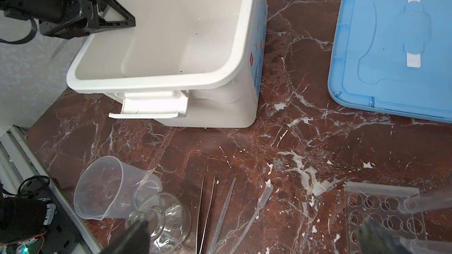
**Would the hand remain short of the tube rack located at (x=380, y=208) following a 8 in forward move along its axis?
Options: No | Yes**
No

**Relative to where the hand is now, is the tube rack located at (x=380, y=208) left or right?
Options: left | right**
right

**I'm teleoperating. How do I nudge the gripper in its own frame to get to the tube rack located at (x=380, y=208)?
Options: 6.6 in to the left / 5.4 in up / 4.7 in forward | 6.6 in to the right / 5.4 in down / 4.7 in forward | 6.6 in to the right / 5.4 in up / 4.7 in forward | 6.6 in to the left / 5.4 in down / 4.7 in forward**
6.6 in to the right / 5.4 in down / 4.7 in forward

